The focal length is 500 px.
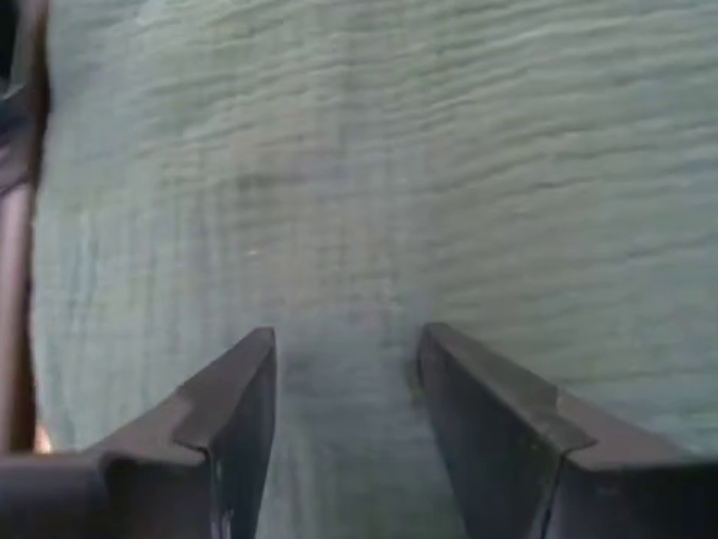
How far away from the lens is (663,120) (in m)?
0.116

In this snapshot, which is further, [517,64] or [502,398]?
[517,64]

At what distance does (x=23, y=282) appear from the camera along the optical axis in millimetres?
128

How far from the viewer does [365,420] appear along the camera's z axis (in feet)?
0.355

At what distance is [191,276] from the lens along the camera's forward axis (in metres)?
0.122

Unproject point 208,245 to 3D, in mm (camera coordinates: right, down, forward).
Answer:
(-38, -6, 123)

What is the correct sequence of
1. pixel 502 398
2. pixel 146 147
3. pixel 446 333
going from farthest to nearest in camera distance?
pixel 146 147, pixel 446 333, pixel 502 398

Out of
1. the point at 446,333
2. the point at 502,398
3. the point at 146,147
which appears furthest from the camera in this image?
the point at 146,147

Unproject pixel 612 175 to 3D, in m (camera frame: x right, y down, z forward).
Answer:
(0.054, -0.020, 0.114)

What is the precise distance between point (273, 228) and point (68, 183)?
6.6 centimetres

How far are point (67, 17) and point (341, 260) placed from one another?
4.76 inches

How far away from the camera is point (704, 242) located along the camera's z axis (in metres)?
0.108

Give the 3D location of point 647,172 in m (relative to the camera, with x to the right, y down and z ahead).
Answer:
(0.061, -0.021, 0.113)

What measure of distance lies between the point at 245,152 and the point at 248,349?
0.193 ft

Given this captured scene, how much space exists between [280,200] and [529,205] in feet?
0.189

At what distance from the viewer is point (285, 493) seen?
0.108 m

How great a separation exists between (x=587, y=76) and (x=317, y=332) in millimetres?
85

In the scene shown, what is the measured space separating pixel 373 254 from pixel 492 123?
4.1 centimetres

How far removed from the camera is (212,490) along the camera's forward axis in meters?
0.056

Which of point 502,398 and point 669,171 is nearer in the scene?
point 502,398

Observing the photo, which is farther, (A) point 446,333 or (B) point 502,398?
(A) point 446,333

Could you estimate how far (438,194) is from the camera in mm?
119

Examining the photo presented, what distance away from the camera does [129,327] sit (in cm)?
12.1
